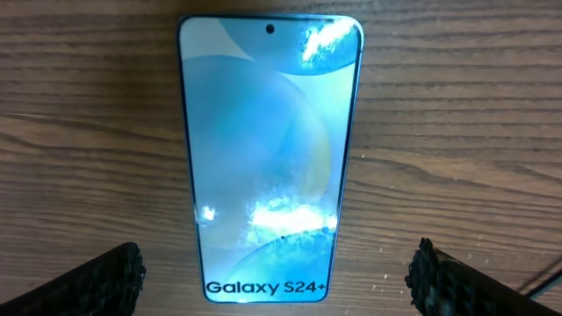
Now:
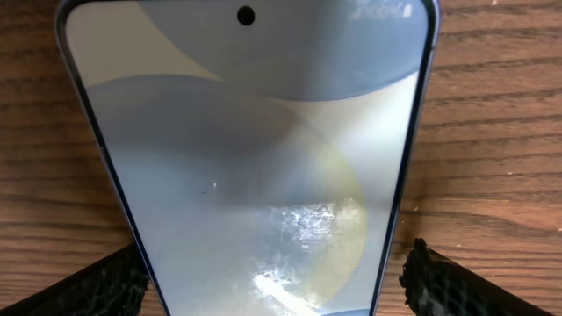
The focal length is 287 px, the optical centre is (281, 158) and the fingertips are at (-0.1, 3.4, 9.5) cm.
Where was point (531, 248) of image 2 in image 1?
[439, 192]
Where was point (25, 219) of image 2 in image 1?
[117, 146]
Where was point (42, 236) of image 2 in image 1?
[123, 160]
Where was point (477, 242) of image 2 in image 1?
[403, 185]
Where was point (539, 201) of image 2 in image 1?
[438, 155]
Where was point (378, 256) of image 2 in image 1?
[337, 191]
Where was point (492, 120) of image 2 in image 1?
[403, 98]
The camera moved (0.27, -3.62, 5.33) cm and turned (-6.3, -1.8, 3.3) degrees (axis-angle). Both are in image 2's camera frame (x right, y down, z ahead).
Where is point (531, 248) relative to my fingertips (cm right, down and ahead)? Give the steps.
Match in image 1: (439, 192)
Lens distortion: small
With the camera's turn undone = (439, 192) rotated by (6.3, 1.8, -3.3) degrees = (451, 151)
Disparity in y = 151 - 248 = -97 px
Pixels from centre = 151 - 158 = -7 px
Depth = (focal length × move down - pixels from centre × move ahead) / disparity = (287 × (-3.62) - (-7) × 5.33) / (-97) = (-1038.94 - (-37.31)) / (-97) = -1001.63 / (-97) = 10.3 cm
Right of the camera = (x - centre x) × depth / focal length = (531 - 281) × 10.3 / 287 = 9.0 cm
Down from the camera = (y - centre y) × depth / focal length = (248 - 158) × 10.3 / 287 = 3.2 cm
Offset = (right, down, depth) - fingertips = (9.0, 3.2, 10.3) - (-0.1, 3.4, 9.5) = (9.1, -0.2, 0.8) cm
Would the fingertips close on that exact spot? no
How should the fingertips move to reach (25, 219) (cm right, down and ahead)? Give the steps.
Match in image 1: (117, 146)
Lens distortion: small
With the camera's turn undone = (117, 146) rotated by (6.3, 1.8, -3.3) degrees = (126, 124)
Disparity in x = 126 - 25 = 101 px
Pixels from centre = 126 - 281 = -155 px
Depth = (focal length × move right - pixels from centre × move ahead) / disparity = (287 × 0.27 - (-155) × 5.33) / 101 = (77.49 - (-826.15)) / 101 = 903.64 / 101 = 8.9 cm
Right of the camera = (x - centre x) × depth / focal length = (25 - 281) × 8.9 / 287 = -7.9 cm
Down from the camera = (y - centre y) × depth / focal length = (219 - 158) × 8.9 / 287 = 1.9 cm
Offset = (right, down, depth) - fingertips = (-7.9, 1.9, 8.9) - (-0.1, 3.4, 9.5) = (-7.8, -1.5, -0.6) cm
Would the fingertips close on that exact spot? no
